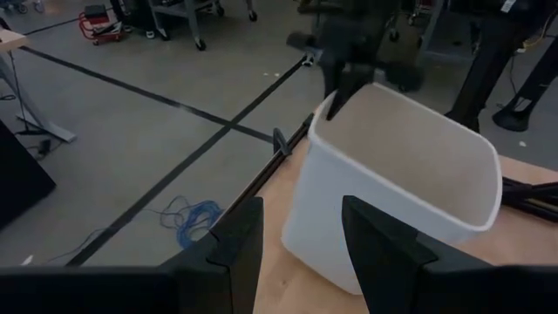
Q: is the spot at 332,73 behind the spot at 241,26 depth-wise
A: nope
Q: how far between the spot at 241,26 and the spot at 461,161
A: roughly 4.1 meters
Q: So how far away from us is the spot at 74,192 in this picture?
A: roughly 1.8 meters
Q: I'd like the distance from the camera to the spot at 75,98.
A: roughly 2.6 meters
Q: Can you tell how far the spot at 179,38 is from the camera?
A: roughly 3.6 meters
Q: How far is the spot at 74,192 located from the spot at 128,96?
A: roughly 1.2 meters
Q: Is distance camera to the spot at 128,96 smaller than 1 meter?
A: nope
